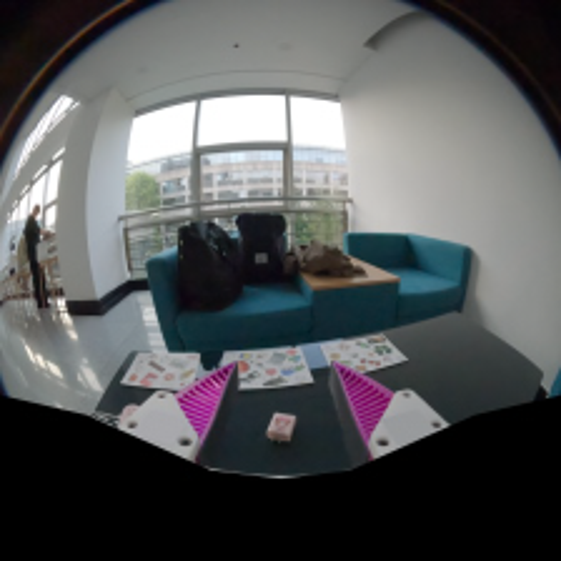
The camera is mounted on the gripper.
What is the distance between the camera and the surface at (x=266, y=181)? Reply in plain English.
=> I'd estimate 269 cm.
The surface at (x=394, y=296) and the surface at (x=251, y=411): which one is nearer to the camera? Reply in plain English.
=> Looks like the surface at (x=251, y=411).
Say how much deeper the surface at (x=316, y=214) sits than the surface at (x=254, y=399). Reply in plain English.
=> Looks like 239 cm.
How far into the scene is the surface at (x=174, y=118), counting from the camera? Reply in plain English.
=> That's 222 cm.
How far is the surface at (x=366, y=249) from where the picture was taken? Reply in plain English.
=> About 152 cm from the camera.
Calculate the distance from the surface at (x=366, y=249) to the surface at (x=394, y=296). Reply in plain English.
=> I get 65 cm.
